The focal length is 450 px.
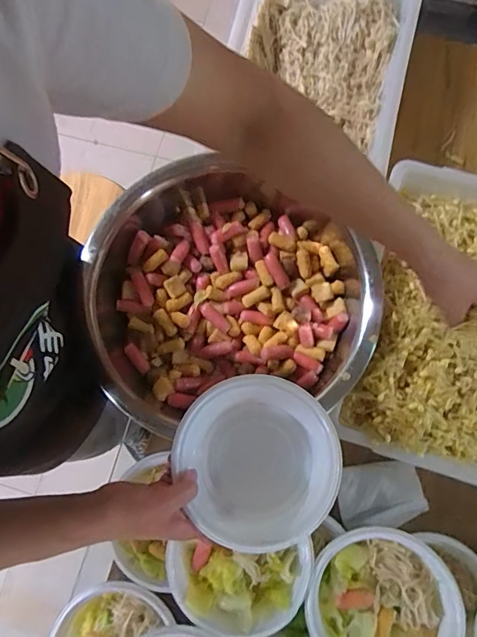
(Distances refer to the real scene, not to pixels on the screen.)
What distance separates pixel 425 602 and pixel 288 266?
1.456ft

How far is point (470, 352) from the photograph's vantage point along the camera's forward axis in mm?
574

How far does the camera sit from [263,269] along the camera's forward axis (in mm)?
638

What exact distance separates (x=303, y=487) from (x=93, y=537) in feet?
0.71

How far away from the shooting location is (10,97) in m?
0.24

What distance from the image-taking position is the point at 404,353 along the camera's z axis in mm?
570

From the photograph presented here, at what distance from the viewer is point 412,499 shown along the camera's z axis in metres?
0.62

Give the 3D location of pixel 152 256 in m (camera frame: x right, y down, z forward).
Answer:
(-0.119, -0.087, 0.625)

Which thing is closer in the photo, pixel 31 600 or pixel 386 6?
pixel 386 6

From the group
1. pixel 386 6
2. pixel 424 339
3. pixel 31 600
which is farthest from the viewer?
pixel 31 600

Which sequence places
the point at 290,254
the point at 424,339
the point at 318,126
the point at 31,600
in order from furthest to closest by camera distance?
the point at 31,600 > the point at 290,254 > the point at 424,339 > the point at 318,126

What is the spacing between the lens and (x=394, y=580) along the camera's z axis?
20.01 inches

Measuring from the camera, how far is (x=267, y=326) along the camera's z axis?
25.18 inches

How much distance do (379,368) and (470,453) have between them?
0.15 meters

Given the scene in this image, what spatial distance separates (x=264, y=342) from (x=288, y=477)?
0.21 m

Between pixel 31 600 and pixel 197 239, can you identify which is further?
pixel 31 600

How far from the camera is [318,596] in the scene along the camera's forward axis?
0.52 meters

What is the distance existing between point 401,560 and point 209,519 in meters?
0.24

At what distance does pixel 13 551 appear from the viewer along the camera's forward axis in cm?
38.6

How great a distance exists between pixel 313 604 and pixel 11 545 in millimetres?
338

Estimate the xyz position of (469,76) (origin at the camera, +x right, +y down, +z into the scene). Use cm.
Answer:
(43.8, -45.9, 85.2)

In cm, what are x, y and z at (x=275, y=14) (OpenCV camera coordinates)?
(6.2, -50.2, 74.1)
